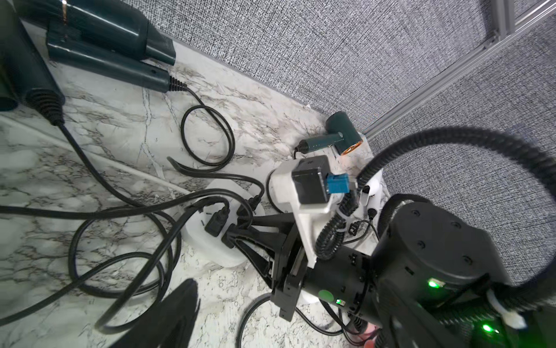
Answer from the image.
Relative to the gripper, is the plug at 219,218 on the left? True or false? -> True
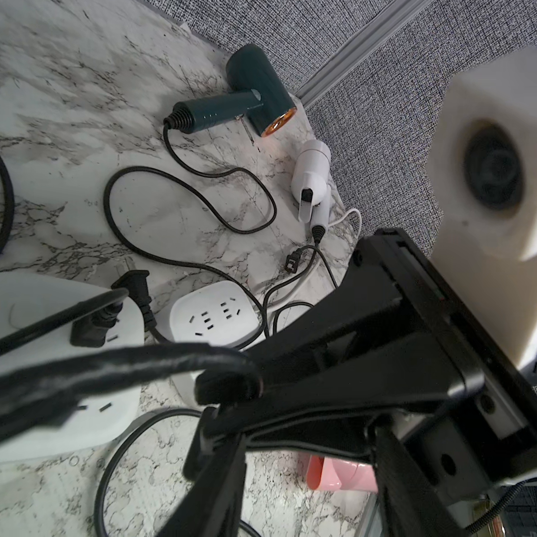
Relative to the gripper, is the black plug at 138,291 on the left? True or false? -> True
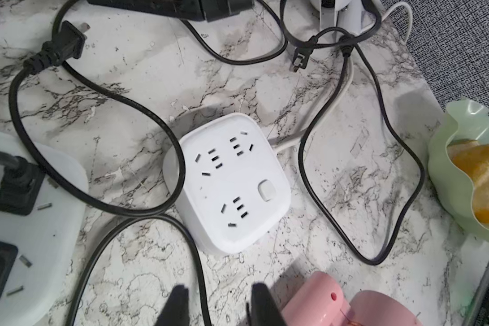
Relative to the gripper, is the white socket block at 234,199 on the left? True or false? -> False
